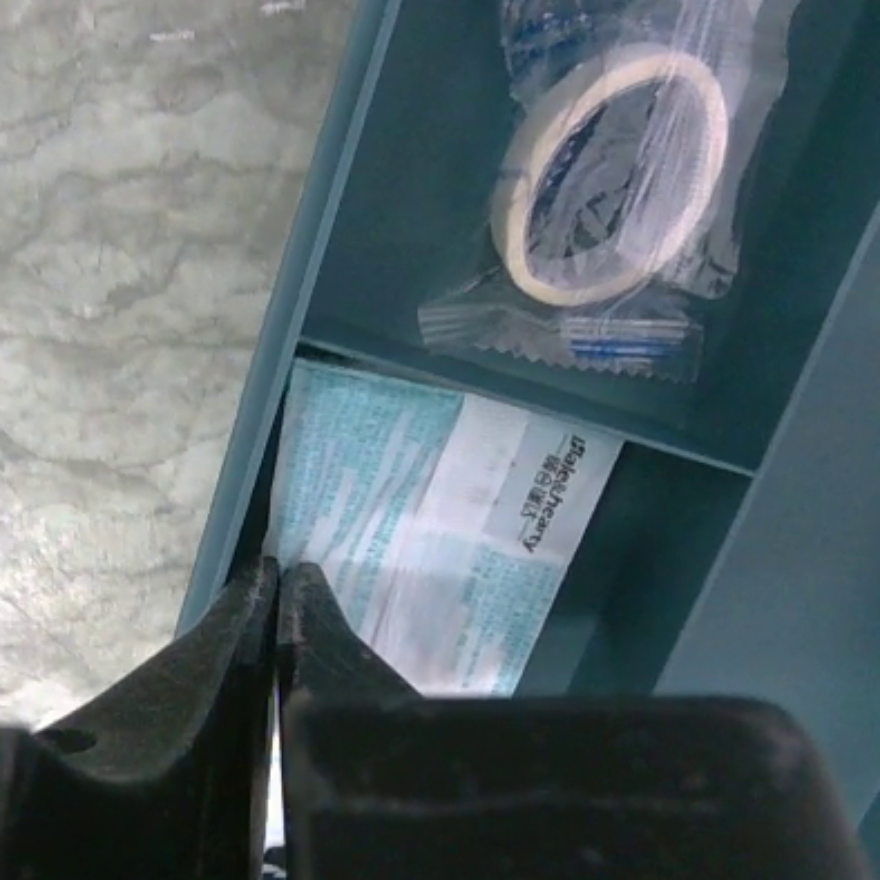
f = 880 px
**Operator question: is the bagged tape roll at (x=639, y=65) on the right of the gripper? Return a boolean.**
true

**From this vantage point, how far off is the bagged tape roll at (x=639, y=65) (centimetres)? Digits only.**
11.6

